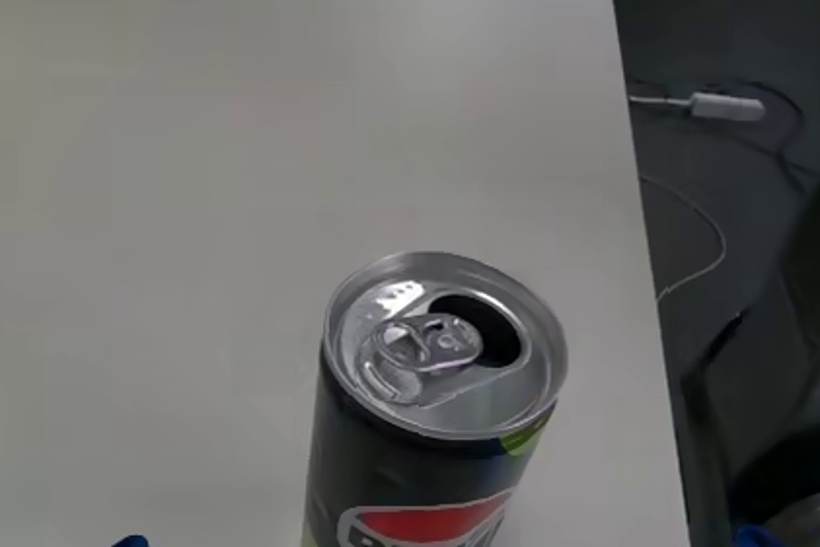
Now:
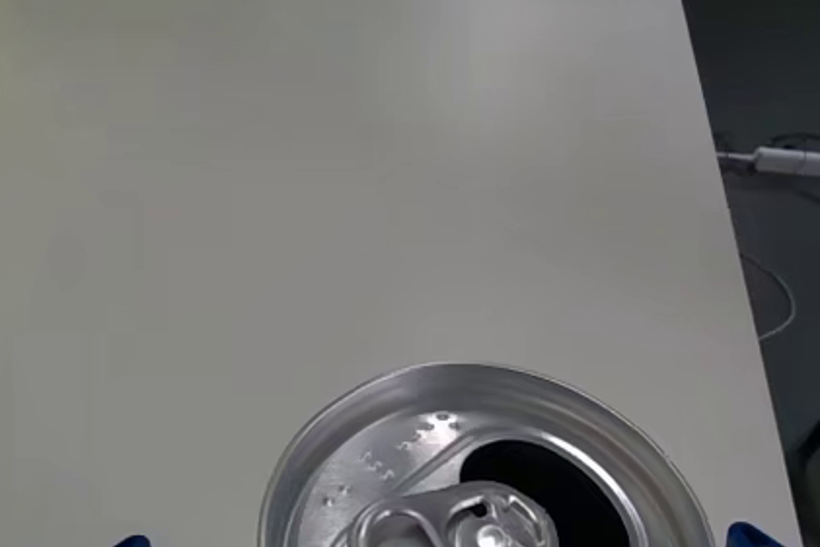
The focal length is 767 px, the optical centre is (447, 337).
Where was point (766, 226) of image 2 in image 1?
[700, 169]
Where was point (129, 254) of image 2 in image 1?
[148, 194]
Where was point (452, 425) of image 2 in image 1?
[422, 286]
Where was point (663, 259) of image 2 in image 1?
[579, 197]
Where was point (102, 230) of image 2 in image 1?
[123, 175]
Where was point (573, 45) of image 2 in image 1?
[510, 9]
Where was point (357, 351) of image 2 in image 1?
[338, 269]
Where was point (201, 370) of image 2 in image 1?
[219, 284]
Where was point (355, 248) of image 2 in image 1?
[331, 188]
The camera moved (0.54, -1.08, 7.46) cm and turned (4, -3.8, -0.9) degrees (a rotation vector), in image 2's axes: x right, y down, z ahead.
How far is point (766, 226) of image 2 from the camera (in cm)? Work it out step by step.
Match in image 1: (700, 169)
Lens distortion: small
Corrected for the turn = (700, 169) rotated by (-4, 3.8, 0.9) degrees = (756, 225)
Disparity in x = 756 - 766 = -10 px
Pixels from centre = 756 - 447 = 309 px
Depth = (focal length * move right - pixels from centre * move ahead) / disparity = (767 * 0.54 - 309 * 7.46) / (-10) = (414.18 - 2305.14) / (-10) = -1890.96 / (-10) = 189.1 cm
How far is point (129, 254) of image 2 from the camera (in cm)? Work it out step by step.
Match in image 1: (148, 194)
Lens distortion: small
Corrected for the turn = (148, 194) rotated by (-4, 3.8, 0.9) degrees = (210, 247)
Disparity in x = 210 - 129 = 81 px
Pixels from centre = 210 - 447 = -237 px
Depth = (focal length * move right - pixels from centre * move ahead) / disparity = (767 * 0.54 - (-237) * 7.46) / 81 = (414.18 - (-1768.02)) / 81 = 2182.2 / 81 = 26.9 cm
